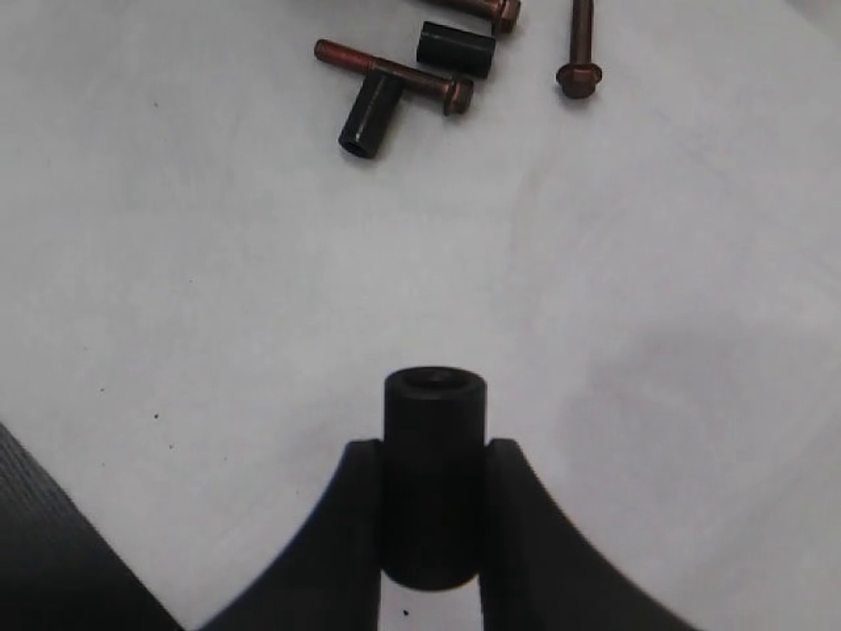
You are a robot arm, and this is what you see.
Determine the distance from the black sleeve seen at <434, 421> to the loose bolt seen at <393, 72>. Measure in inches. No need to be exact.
~8 in
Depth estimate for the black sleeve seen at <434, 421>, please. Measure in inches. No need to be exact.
~4 in
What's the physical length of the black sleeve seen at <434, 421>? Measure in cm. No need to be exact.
~4 cm
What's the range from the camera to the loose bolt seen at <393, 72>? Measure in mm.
~285 mm
